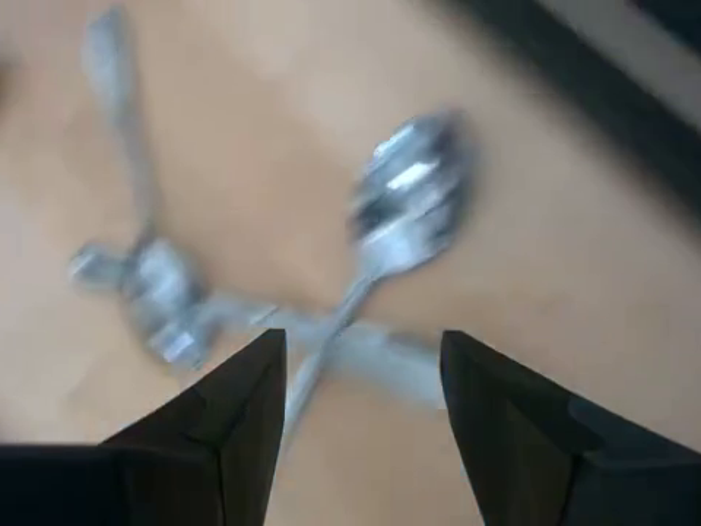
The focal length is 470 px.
The distance from the camera to pixel (x=317, y=276) is 19.1 cm.
The camera's distance to pixel (x=441, y=111) comes out to 17.4 cm.
The vector from pixel (x=221, y=291) to pixel (x=441, y=111) has a length of 11.7 cm.
In this photo, of pixel (x=81, y=164) and pixel (x=510, y=420), the more distant one is pixel (x=81, y=164).
The distance between the lens and pixel (x=46, y=382) is 24.6 cm.
The distance between the lens and pixel (x=332, y=119) is 18.9 cm.
Looking through the camera, pixel (x=221, y=291) is about 20.6 cm away.
